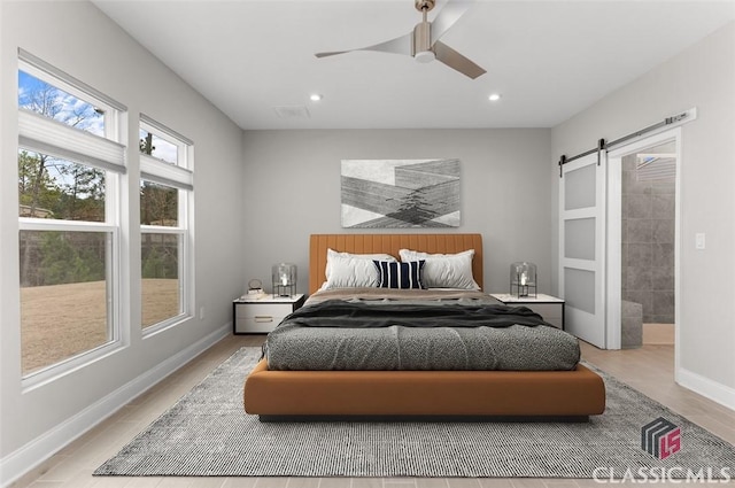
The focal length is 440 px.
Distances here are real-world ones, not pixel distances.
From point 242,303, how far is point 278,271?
562mm

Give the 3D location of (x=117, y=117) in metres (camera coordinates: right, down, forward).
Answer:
(-1.72, -0.87, 3.04)

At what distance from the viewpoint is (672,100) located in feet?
11.2

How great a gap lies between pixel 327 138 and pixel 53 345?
12.5 ft

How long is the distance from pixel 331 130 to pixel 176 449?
4128 millimetres

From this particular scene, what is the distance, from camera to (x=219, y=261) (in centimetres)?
484

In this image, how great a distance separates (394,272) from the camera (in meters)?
4.69

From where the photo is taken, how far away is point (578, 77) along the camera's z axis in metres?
3.83

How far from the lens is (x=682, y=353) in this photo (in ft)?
11.0

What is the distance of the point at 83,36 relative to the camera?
103 inches

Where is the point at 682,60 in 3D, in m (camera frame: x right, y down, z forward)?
(2.36, -1.37, 3.31)

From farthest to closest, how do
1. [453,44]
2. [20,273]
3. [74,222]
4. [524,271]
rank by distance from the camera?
[524,271] → [453,44] → [74,222] → [20,273]

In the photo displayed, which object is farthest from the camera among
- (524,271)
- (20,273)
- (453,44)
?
(524,271)

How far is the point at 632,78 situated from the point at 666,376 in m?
2.53

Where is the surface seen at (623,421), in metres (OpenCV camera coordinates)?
(1.53, 1.06, 2.64)

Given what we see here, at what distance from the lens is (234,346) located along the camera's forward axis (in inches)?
181

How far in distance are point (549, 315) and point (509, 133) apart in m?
2.26

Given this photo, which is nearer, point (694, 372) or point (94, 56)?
point (94, 56)

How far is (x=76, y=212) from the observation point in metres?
2.70

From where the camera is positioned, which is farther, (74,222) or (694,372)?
(694,372)

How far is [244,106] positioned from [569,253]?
396 cm

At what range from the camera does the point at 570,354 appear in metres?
2.64
